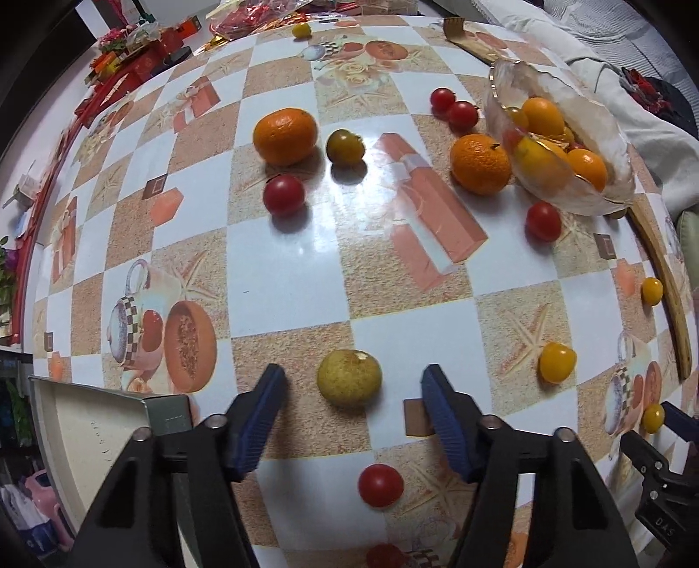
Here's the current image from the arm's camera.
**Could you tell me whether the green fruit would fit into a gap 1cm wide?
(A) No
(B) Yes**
(A)

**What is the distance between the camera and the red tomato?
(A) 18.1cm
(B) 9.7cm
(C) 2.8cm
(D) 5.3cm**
(B)

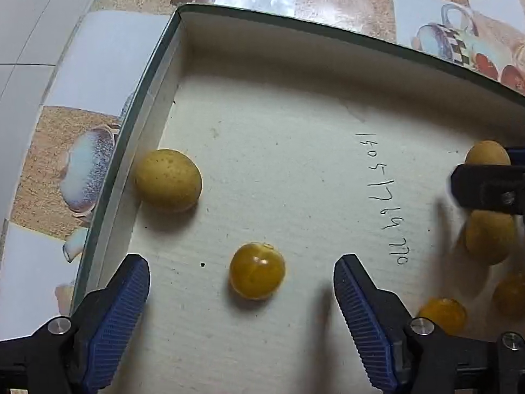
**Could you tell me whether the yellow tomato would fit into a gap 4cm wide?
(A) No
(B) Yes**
(B)

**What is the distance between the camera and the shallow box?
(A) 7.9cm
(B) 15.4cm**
(B)

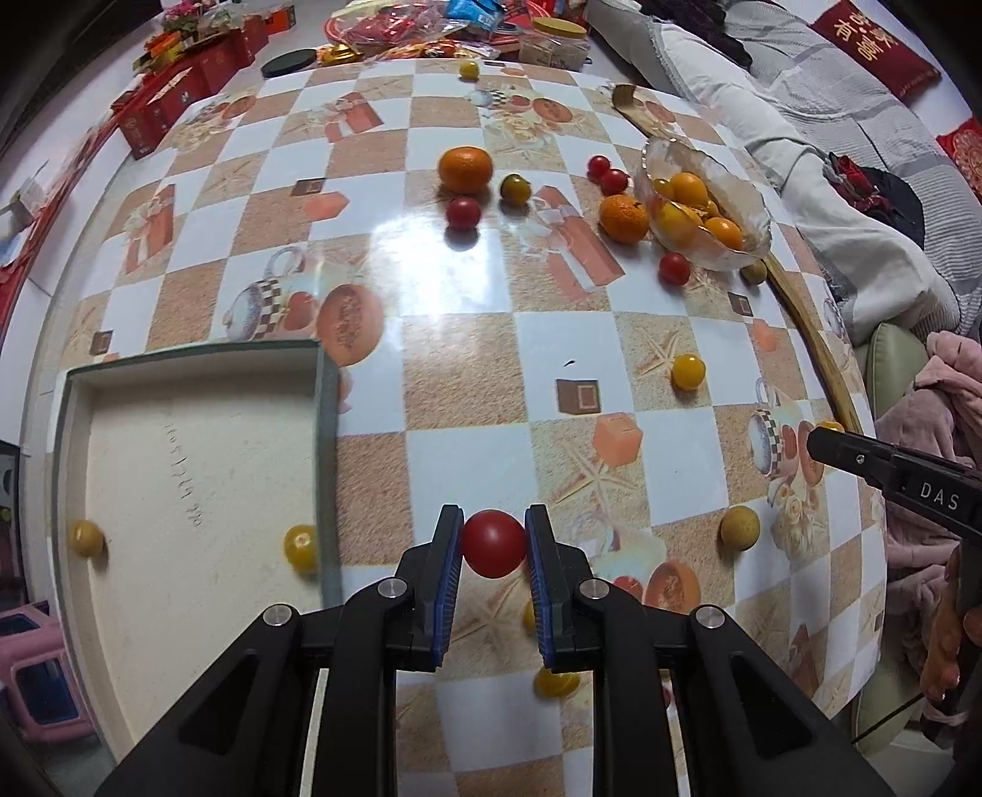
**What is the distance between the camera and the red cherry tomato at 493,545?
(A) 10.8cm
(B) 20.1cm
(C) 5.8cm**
(A)

